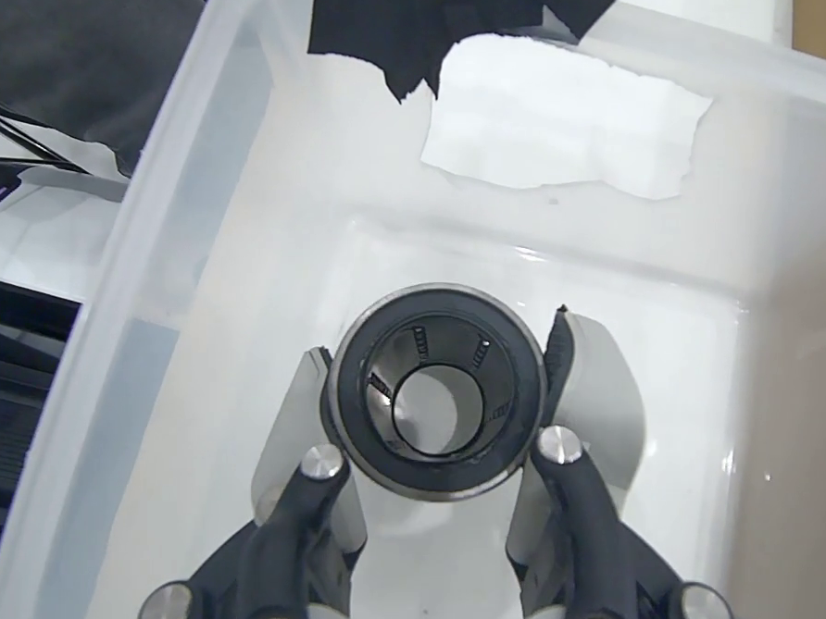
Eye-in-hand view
Query: In the real world, how long is the white label, in cm? Answer in a sentence.
Result: My estimate is 7.1 cm.
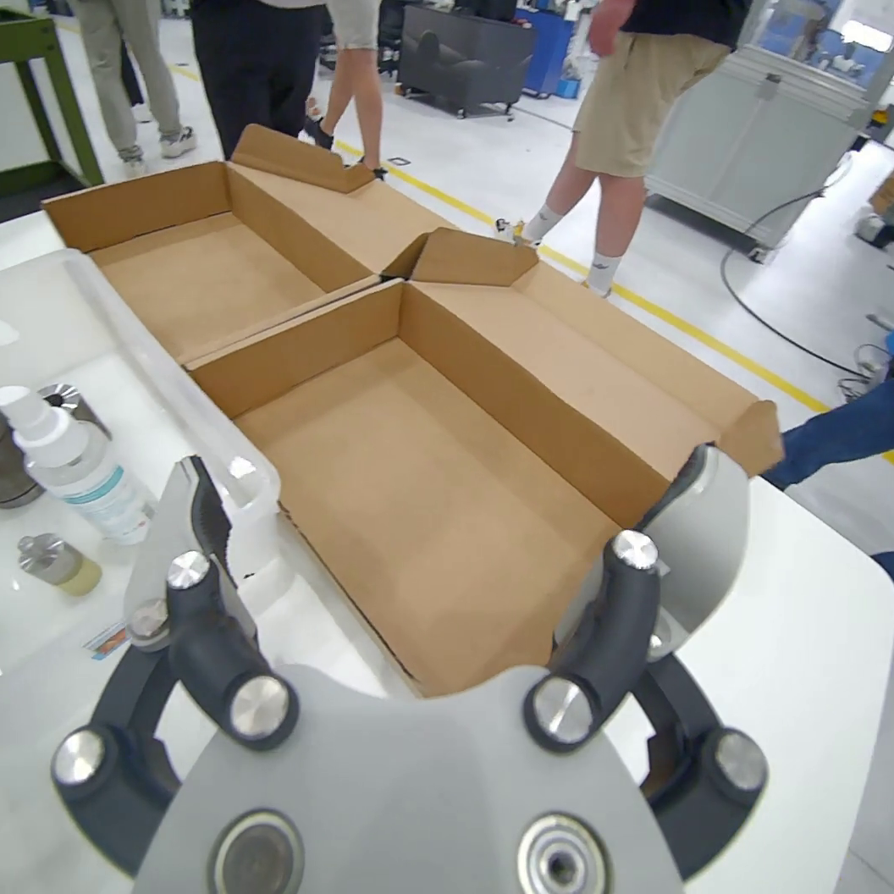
Query: In the real world, how long is the small metal cylinder, in cm? Answer in a sentence.
Result: My estimate is 5.5 cm.
